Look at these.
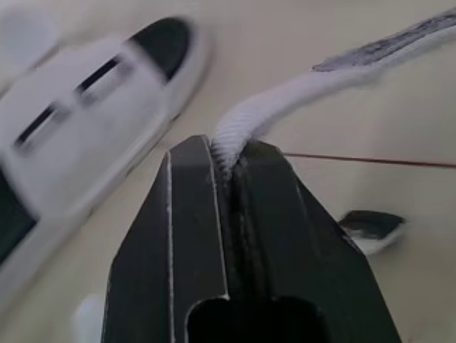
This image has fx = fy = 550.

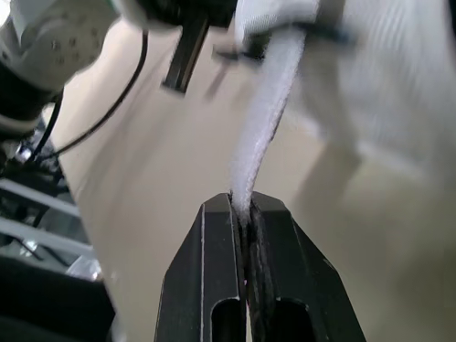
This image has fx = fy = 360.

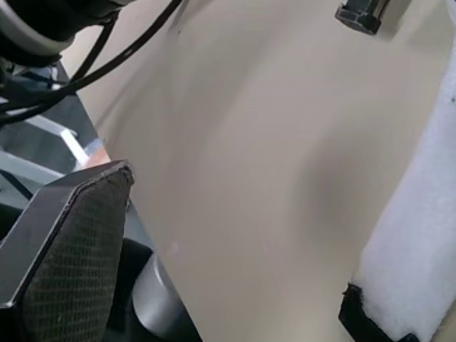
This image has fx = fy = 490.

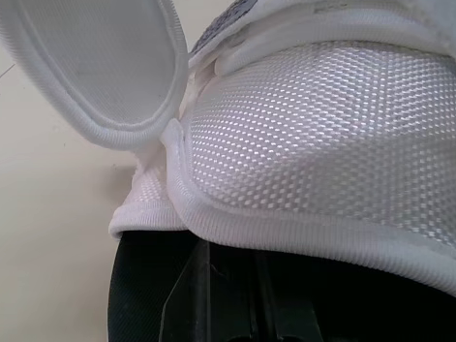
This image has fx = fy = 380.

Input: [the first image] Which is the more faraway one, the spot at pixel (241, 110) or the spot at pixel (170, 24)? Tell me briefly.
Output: The spot at pixel (170, 24) is more distant.
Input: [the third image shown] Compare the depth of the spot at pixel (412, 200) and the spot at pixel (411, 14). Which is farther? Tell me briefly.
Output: Probably the spot at pixel (411, 14).
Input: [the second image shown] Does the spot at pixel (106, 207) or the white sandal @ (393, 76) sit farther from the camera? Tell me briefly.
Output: The spot at pixel (106, 207) is the farther one.
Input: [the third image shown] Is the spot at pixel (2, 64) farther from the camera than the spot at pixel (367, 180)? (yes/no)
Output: yes
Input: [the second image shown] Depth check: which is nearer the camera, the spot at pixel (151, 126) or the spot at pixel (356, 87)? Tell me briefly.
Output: The spot at pixel (356, 87) is closer to the camera.
